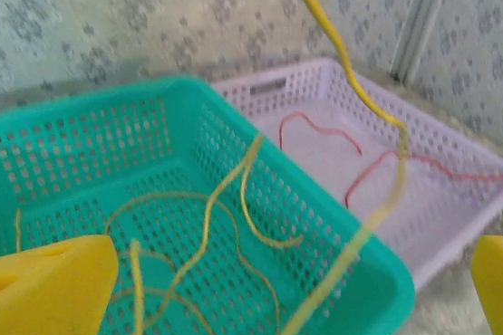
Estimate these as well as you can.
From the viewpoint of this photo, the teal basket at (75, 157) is 38.0 centimeters away.
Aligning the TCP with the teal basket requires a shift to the left.
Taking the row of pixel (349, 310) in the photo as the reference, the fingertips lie above it.
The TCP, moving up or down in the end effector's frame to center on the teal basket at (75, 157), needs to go 12.6 centimeters down.
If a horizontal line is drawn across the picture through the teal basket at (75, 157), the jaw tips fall below it.
